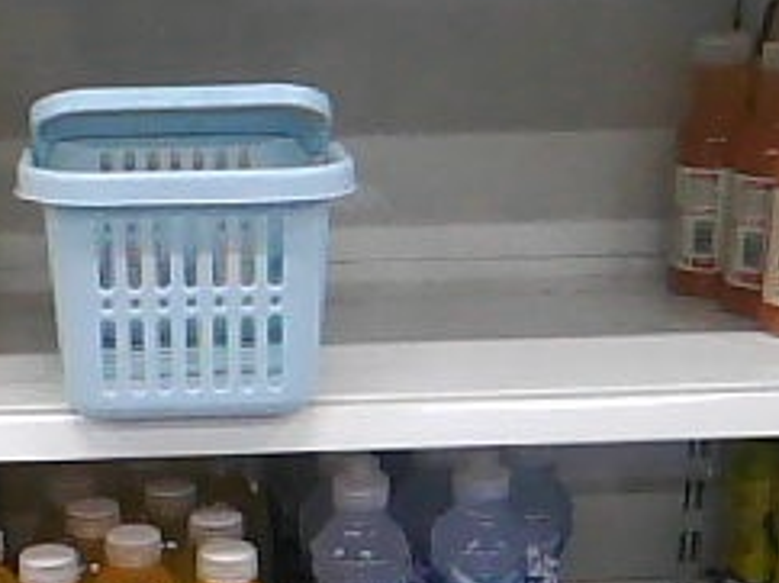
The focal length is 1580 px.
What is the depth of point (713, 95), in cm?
121.0
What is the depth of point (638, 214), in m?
1.325
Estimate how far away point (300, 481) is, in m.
1.227
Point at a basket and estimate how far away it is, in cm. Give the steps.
Position in the image: (181, 198)
Endpoints: (182, 87), (191, 412)
Span in pixels = √((191 - 182)² + (412 - 87)²) = 325 px
Actual span ≈ 18.9 cm
Distance from the camera = focal length × actual span / span in pixels = 1580 × 18.9 / 325 = 91.9 cm
